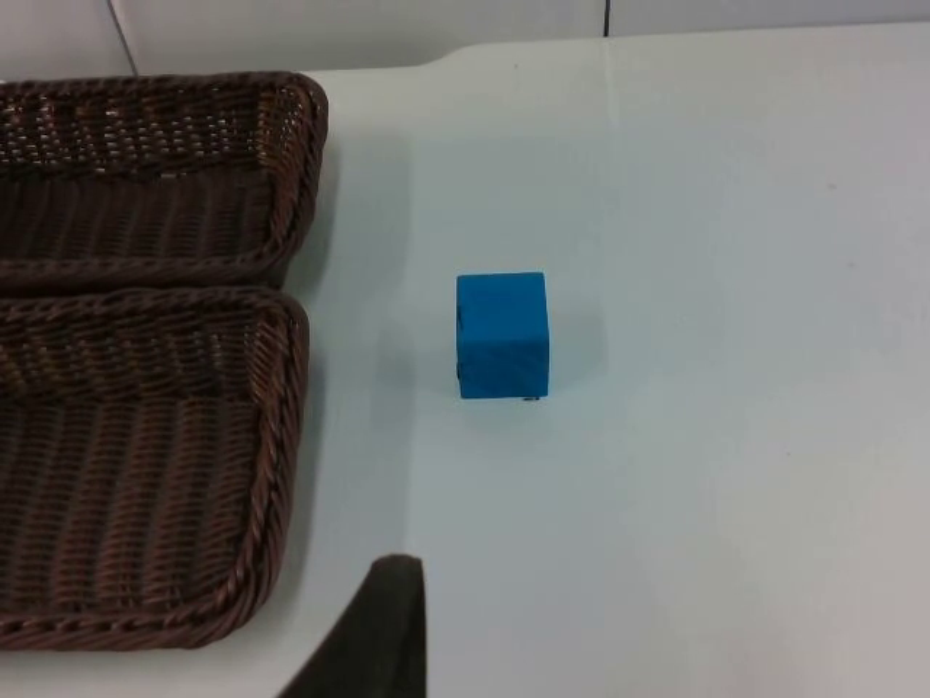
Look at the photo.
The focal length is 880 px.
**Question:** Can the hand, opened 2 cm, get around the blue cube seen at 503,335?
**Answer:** no

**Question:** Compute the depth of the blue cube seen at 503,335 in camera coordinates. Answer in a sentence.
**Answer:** From where the picture was taken, the blue cube seen at 503,335 is about 45.2 cm away.

